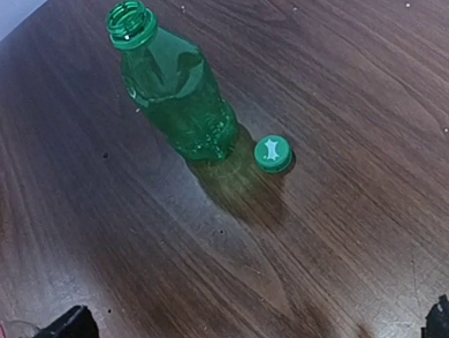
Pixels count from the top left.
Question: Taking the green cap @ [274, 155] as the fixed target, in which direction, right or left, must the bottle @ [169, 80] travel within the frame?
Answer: Right.

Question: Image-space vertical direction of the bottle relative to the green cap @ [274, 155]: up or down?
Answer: Up.

